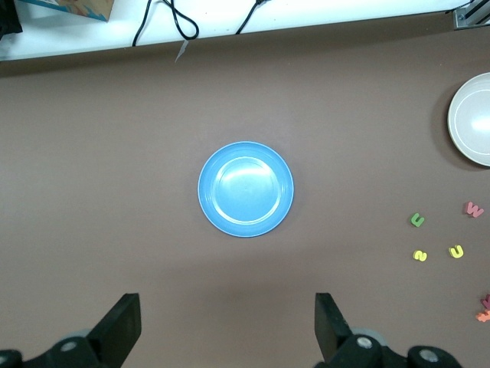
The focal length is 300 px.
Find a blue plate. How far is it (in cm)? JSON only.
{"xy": [246, 187], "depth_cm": 62.5}
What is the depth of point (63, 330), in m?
0.631
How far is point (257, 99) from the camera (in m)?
0.637
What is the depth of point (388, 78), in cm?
63.5
